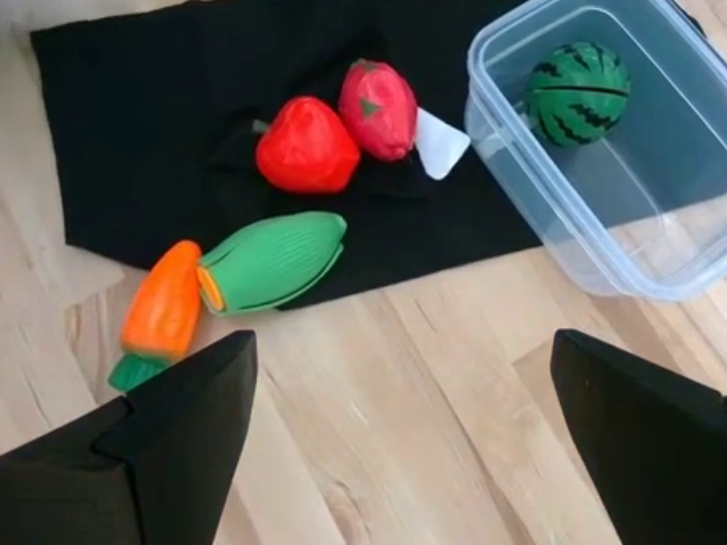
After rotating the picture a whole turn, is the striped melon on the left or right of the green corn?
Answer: right
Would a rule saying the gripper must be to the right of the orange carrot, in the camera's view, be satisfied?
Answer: yes
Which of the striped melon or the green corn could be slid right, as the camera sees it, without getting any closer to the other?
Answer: the striped melon
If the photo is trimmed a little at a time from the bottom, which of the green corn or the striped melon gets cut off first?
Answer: the green corn
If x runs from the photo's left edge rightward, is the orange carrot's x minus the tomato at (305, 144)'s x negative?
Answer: yes
